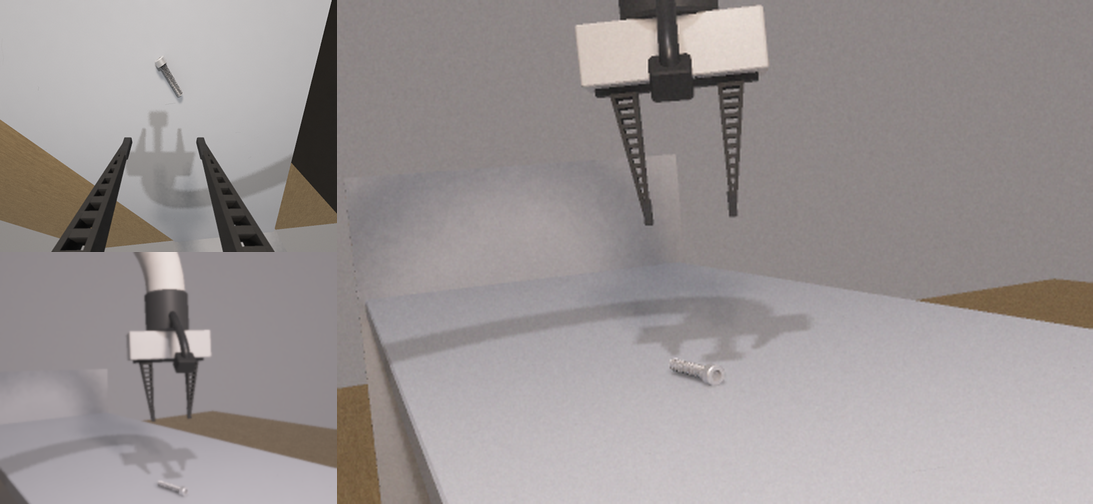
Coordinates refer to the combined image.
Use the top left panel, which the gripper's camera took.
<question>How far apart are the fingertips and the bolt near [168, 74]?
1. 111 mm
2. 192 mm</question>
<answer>1</answer>
